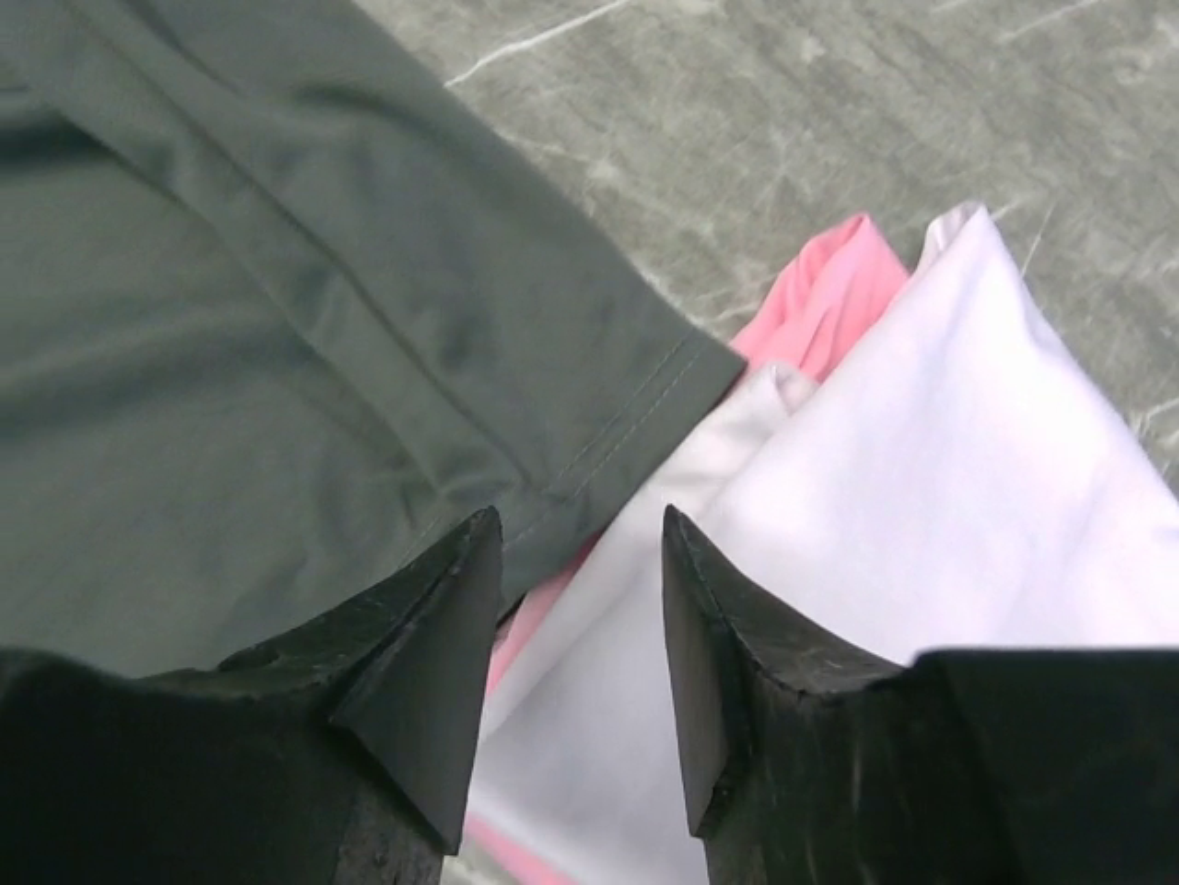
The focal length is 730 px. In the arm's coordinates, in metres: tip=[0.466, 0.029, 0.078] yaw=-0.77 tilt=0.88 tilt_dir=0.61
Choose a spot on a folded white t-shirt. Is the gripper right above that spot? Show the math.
Folded white t-shirt: pixel (922, 498)
Spot straight below the gripper: (544, 505)
Offset right in the image ≈ 0.099 m
Offset up in the image ≈ 0.001 m
Image right, in the arm's axes = (cos(yaw), sin(yaw)) = (cos(-0.77), sin(-0.77)) = (0.718, -0.696)
Image up, in the arm's axes = (-sin(yaw), cos(yaw)) = (0.696, 0.718)
Move = offset right · image right + offset up · image up = 0.099 · (0.718, -0.696) + 0.001 · (0.696, 0.718) = (0.072, -0.068) m
New position = tip + move = (0.466, 0.029) + (0.072, -0.068) = (0.538, -0.039) m
Distance to move = √(0.072² + (-0.068)²) = 0.099 m
Lined up (within 0.02 m)? 0.099 ≥ 0.02, so no
